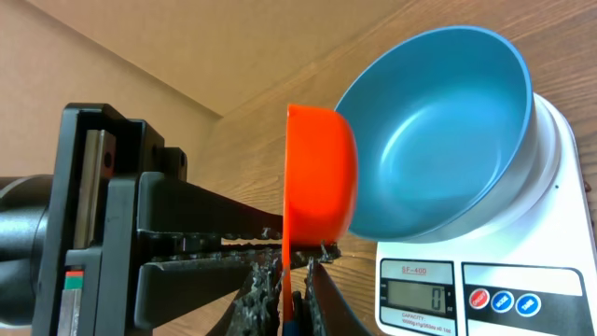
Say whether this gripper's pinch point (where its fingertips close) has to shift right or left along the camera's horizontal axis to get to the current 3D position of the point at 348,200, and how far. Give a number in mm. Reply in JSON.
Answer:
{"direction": "right", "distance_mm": 19}

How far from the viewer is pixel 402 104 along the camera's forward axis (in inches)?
11.40

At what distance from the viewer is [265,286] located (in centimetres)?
7.4

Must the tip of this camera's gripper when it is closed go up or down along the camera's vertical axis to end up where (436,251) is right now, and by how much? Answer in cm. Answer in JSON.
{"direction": "down", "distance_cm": 3.4}

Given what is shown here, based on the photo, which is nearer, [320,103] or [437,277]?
[437,277]

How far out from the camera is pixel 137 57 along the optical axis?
74.0cm

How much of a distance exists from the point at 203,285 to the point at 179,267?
1.0 centimetres

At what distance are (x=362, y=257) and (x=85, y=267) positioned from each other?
280 mm

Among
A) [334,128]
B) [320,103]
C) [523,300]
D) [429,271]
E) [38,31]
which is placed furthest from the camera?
[38,31]

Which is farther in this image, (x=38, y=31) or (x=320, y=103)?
(x=38, y=31)

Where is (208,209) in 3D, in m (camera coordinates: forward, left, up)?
(0.107, 0.031, -0.015)

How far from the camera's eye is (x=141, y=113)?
791 millimetres

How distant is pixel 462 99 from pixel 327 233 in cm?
20.7

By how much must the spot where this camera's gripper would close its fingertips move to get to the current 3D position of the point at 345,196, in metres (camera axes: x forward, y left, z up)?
(0.013, -0.018, 0.024)

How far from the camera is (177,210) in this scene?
102 millimetres

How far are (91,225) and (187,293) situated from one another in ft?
0.13

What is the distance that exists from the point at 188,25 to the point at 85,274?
24.63 inches

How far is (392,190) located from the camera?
0.924ft

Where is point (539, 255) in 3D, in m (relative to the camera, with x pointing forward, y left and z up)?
(0.194, -0.158, -0.057)

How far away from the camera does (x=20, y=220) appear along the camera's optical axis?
3.90 inches

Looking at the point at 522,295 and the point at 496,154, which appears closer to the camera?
the point at 522,295

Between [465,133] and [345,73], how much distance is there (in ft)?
0.95

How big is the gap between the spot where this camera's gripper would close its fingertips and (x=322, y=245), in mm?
30

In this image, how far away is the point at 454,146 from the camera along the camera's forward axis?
0.827ft

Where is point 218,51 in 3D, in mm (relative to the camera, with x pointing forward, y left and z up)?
(657, 168, 250)

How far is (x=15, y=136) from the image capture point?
2.089ft

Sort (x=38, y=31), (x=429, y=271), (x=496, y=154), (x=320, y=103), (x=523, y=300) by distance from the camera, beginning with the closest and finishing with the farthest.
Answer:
(x=523, y=300) < (x=496, y=154) < (x=429, y=271) < (x=320, y=103) < (x=38, y=31)
